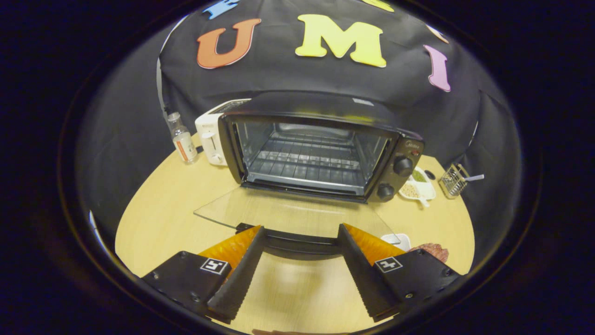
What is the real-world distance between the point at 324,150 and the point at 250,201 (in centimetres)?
23.5

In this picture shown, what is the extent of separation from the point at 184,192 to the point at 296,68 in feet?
1.954

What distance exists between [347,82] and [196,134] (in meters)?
0.705

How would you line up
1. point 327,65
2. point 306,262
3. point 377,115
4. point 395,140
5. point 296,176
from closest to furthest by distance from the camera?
point 395,140, point 306,262, point 377,115, point 296,176, point 327,65

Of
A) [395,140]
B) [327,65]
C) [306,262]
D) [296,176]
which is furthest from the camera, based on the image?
[327,65]

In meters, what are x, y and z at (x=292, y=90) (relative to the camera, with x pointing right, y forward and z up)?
(-0.036, 0.490, 0.341)

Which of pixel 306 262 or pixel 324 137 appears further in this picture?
pixel 324 137

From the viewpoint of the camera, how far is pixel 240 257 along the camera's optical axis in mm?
82

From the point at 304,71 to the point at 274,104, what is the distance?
0.354 metres

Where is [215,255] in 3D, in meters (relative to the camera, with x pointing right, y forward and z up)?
(-0.062, 0.076, -0.071)

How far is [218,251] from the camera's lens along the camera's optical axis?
3.23 inches

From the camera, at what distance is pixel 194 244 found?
0.201m

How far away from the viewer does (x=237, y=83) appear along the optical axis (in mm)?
462

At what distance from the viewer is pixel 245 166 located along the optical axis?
28.7 cm

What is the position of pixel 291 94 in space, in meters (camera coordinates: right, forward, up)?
(-0.025, 0.326, 0.213)

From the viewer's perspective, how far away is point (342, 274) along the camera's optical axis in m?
0.184

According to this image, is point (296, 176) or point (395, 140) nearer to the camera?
point (395, 140)

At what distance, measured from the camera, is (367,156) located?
11.27 inches

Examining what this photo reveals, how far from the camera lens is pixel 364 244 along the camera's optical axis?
0.320 ft

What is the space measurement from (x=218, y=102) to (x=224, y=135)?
17.98 inches

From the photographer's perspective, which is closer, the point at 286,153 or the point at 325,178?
the point at 325,178

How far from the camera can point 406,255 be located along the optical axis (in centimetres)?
6.2
